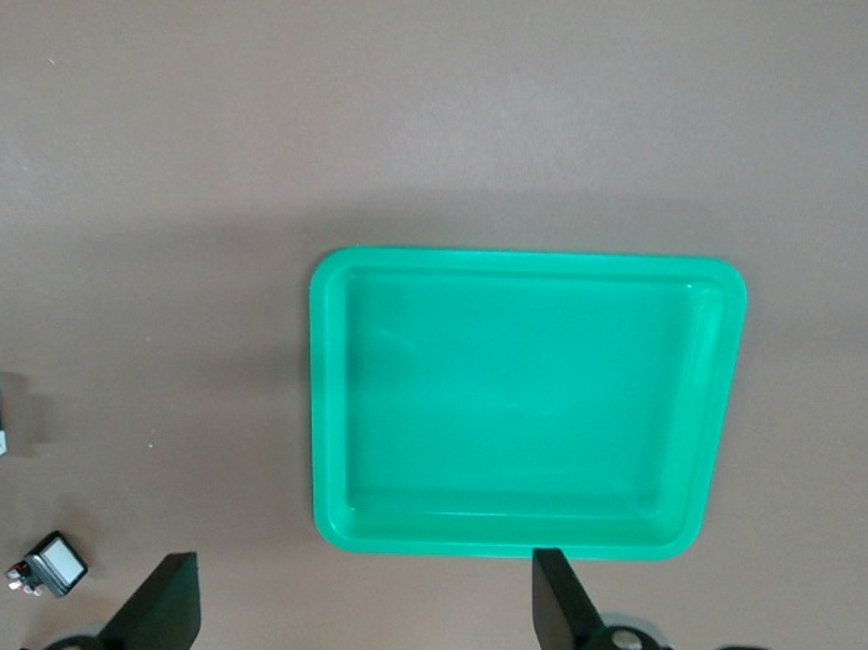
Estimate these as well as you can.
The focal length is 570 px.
So is the green tray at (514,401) left of the fingers, or right of them?
right
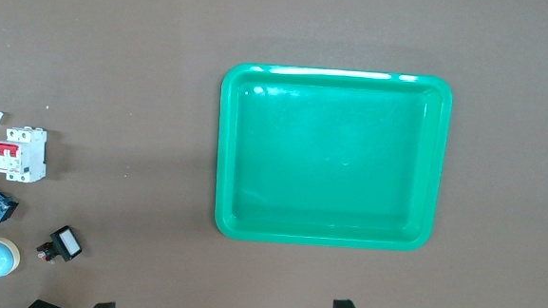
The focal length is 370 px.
So is the green tray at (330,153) left of the fingers, or right of them?
right
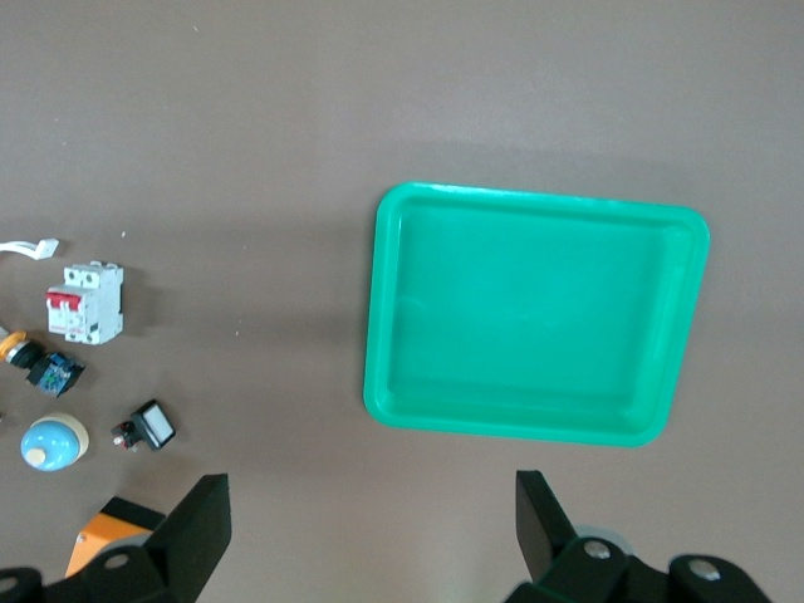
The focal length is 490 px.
So is the green tray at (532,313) left of the fingers, or right of them?
right
